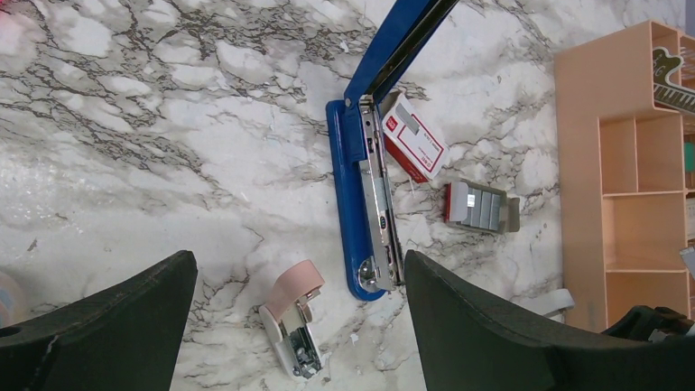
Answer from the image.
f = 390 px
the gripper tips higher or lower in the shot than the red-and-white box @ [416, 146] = lower
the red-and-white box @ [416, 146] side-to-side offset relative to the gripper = 0.09 m right
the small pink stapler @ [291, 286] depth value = 0.20 m
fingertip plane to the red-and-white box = 0.16 m
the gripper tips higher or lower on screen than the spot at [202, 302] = higher
